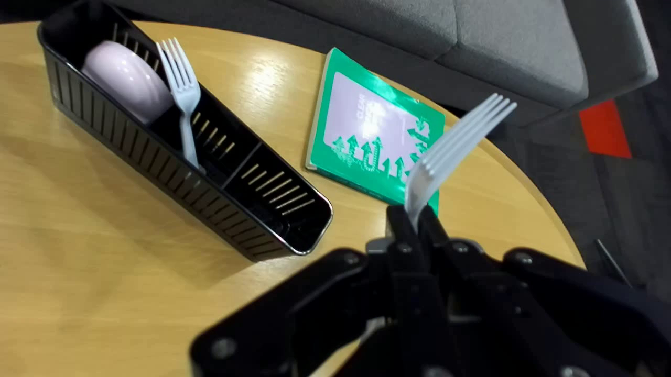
Quick one: depth of the leaning fork at pixel column 181, row 91?
A) 20.4 inches
B) 12.0 inches
B

Find which of the green-and-white book at pixel column 367, row 131 and the white fork at pixel column 445, row 152 lies farther from the camera.
A) the green-and-white book
B) the white fork
A

Give the depth of pixel column 149, row 262 relative to the camera.
A) 6.5 inches
B) 14.1 inches
C) 3.0 inches
B

Could you check which is nearer to the camera, the black cutlery box at pixel column 157, row 157 or pixel column 645, row 264?
A) the black cutlery box at pixel column 157, row 157
B) pixel column 645, row 264
A

Pick the farther one: pixel column 14, row 251 or pixel column 649, row 298.
A) pixel column 649, row 298
B) pixel column 14, row 251
B

Any idea how far the green-and-white book at pixel column 367, row 131 is from the black cutlery box at pixel column 157, row 157?
A) 6.6 inches
B) 11.8 inches
B

How far away from the viewer does pixel column 364, row 197 sit?
A) 20.6 inches
B) 42.8 inches
C) 9.9 inches
A

